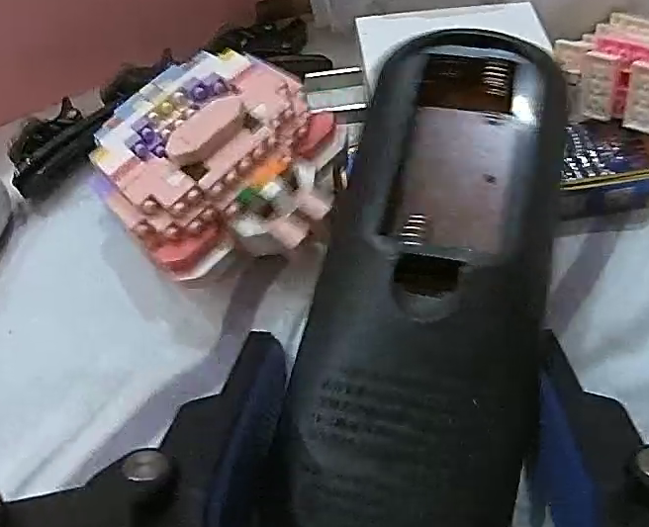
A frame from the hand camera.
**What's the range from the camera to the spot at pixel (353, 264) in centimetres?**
11.0 cm

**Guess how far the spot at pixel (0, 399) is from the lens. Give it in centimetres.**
12.0 cm

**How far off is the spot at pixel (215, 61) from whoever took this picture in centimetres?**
13.8 cm

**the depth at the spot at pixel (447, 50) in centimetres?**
12.7 cm

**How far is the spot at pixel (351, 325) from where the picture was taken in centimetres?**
10.5 cm

